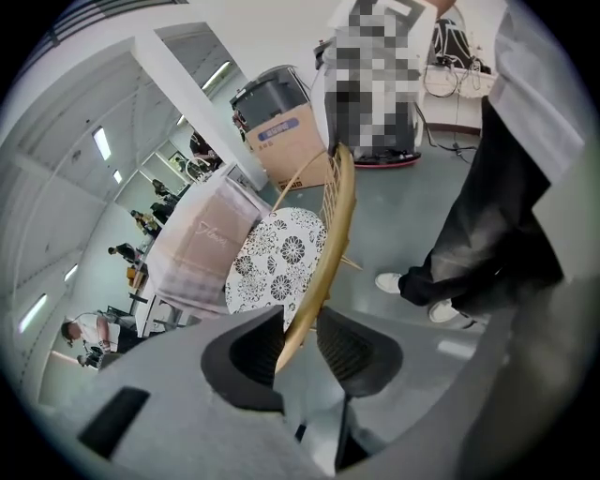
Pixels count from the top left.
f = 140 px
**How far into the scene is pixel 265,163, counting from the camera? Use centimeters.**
124.4

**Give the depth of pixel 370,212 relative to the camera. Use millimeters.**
898

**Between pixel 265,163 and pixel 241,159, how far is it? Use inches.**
16.6

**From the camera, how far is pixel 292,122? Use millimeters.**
867

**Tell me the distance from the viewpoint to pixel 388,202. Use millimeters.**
869

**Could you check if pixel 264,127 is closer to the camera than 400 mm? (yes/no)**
No.

